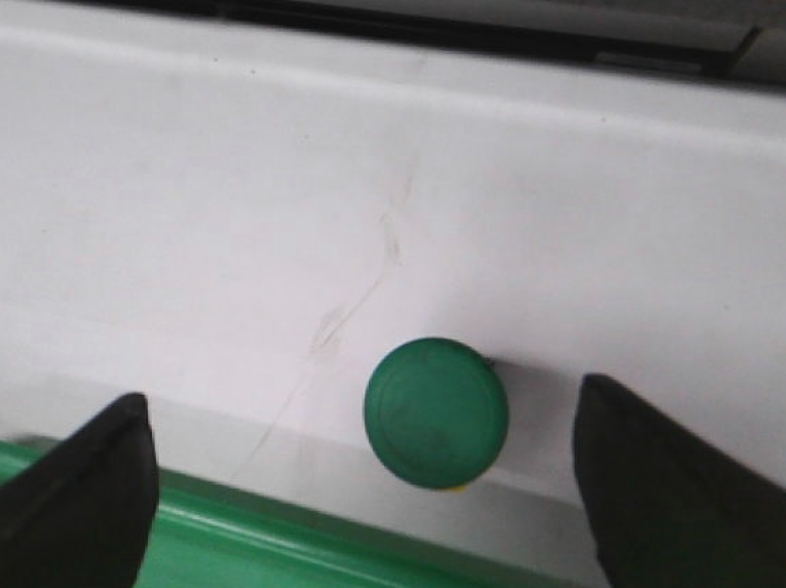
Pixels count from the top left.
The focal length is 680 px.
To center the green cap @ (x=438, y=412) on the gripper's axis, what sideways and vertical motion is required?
1.8 centimeters right, then 3.2 centimeters down.
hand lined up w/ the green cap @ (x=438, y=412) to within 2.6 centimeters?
No.
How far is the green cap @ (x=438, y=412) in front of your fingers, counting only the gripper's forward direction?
5.5 centimeters.
